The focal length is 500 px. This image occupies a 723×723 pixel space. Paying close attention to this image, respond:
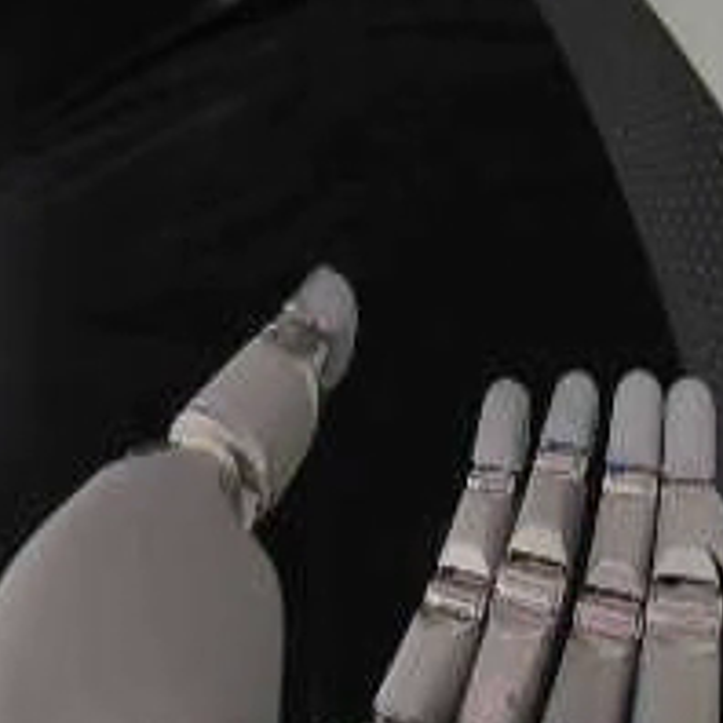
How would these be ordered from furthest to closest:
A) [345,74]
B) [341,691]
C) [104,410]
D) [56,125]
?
[56,125] → [345,74] → [104,410] → [341,691]

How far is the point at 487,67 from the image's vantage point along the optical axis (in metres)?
0.940

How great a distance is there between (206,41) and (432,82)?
27.71 inches

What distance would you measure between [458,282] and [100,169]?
974 millimetres

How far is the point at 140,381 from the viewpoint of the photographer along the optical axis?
2.764 feet

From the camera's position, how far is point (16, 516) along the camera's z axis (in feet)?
2.638

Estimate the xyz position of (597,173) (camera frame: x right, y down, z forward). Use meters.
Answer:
(0.391, -0.261, 0.778)

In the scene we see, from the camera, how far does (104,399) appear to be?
0.850 meters

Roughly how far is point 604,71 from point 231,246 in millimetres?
710

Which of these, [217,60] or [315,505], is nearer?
[315,505]

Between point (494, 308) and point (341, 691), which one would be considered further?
point (494, 308)

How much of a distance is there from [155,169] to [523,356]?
889 millimetres

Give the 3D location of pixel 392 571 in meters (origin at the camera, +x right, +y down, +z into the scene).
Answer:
(0.040, 0.211, 0.608)

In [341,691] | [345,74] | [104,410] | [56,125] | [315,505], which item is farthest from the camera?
[56,125]

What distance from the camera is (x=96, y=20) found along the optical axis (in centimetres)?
124.0

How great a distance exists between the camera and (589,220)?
29.39 inches

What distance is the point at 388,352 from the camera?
0.740m

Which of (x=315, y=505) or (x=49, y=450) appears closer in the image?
(x=315, y=505)

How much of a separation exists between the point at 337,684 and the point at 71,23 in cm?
156.4

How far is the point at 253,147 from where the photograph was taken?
40.02 inches

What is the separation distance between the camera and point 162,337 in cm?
86.9

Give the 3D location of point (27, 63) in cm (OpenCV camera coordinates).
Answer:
(-104.3, -80.2, 131.0)

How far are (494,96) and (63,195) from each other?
3.540 ft
